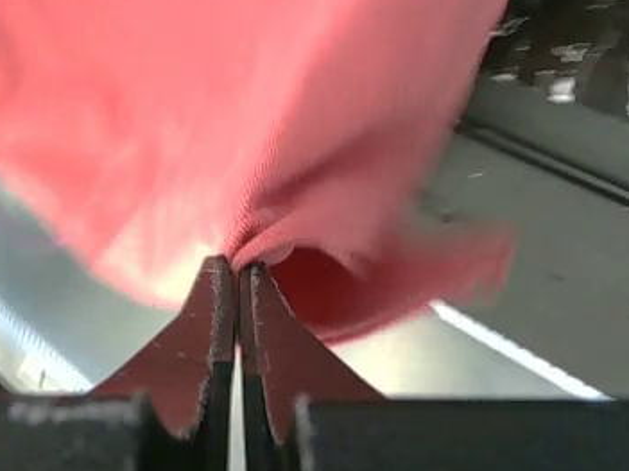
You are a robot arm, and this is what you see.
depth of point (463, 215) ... 48 centimeters
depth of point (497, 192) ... 46 centimeters
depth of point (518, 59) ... 43 centimeters
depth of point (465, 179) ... 47 centimeters
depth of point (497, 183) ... 46 centimeters
